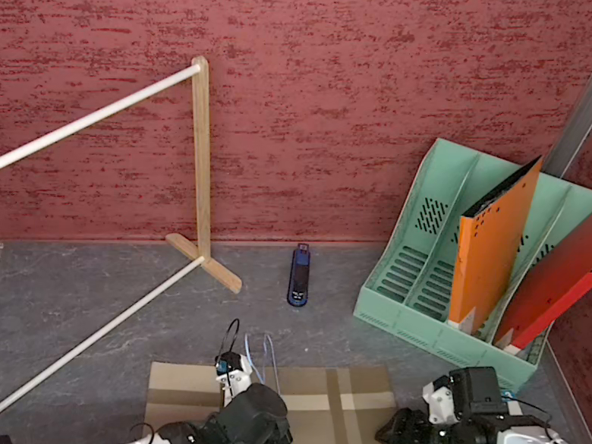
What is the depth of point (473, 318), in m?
1.020
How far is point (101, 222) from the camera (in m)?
1.235
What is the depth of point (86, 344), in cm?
103.8
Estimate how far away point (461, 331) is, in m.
0.990
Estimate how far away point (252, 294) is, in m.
1.148
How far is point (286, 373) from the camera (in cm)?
101.7
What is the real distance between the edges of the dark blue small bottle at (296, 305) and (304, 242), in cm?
14.8
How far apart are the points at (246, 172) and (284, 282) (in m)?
0.242
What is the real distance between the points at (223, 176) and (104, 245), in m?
0.320
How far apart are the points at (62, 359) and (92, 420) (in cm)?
13.4
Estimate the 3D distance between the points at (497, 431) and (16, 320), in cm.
86.9
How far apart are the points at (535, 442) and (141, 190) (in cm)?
84.4
